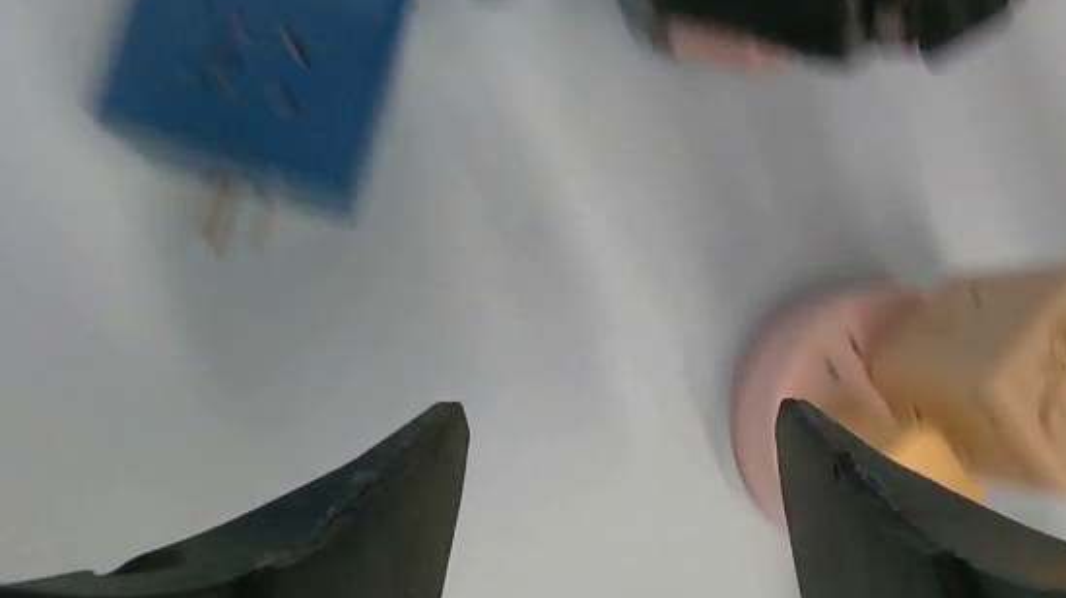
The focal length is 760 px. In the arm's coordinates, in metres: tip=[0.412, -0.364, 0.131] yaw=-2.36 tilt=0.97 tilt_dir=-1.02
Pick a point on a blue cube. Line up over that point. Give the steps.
Blue cube: pixel (257, 53)
Where the gripper would land: (515, 399)
Offset right in the image ≈ -0.074 m
Offset up in the image ≈ 0.085 m
Image right, in the arm's axes = (cos(yaw), sin(yaw)) = (cos(-2.36), sin(-2.36)) = (-0.710, -0.704)
Image up, in the arm's axes = (-sin(yaw), cos(yaw)) = (0.704, -0.710)
Move = offset right · image right + offset up · image up = -0.074 · (-0.710, -0.704) + 0.085 · (0.704, -0.710) = (0.112, -0.008) m
Target = tip + move = (0.412, -0.364) + (0.112, -0.008) = (0.524, -0.372) m
Distance to move = √(0.112² + (-0.008)²) = 0.112 m
Lined up to begin with (within 0.02 m)? 0.112 ≥ 0.02, so no
